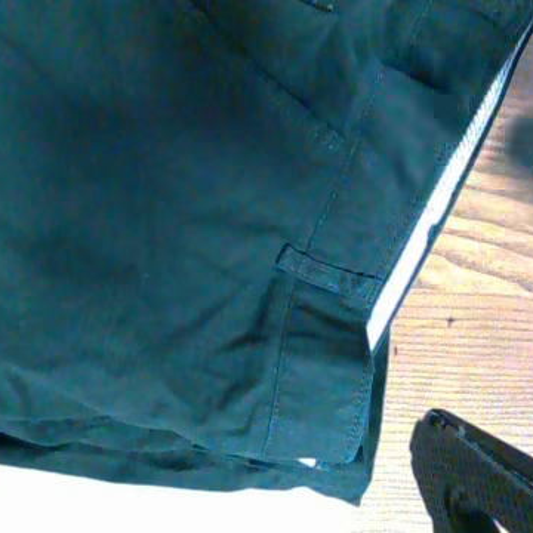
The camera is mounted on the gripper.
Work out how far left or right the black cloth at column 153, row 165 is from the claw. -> About 2.1 centimeters left.
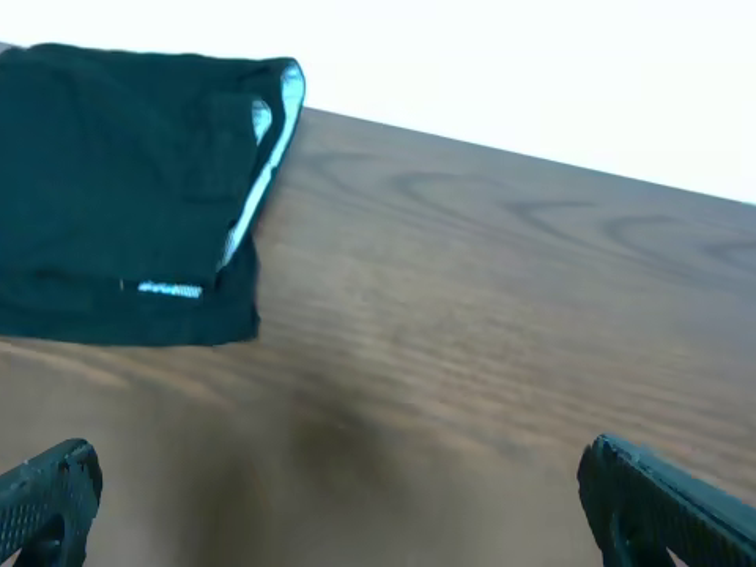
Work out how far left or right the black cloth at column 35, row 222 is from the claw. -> About 18.6 centimeters left.
